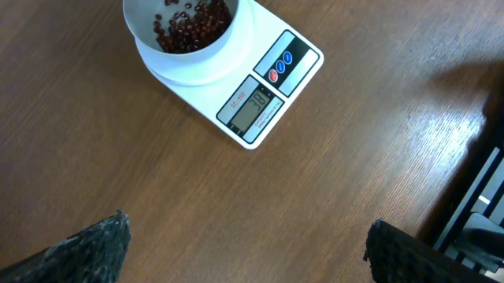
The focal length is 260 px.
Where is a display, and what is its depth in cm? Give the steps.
Location: (257, 101)
Endpoints: (237, 127), (264, 94)
Size in pixels = √((264 - 237)² + (127 - 94)²) = 43 px
Actual size ≈ 5.2 cm
Distance from the camera = focal length · actual size / size in pixels = 260 · 5.2 / 43 = 31.4 cm
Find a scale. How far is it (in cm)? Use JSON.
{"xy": [240, 82], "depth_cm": 31.1}
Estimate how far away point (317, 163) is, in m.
0.319
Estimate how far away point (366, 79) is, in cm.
32.8
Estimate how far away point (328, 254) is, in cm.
30.6
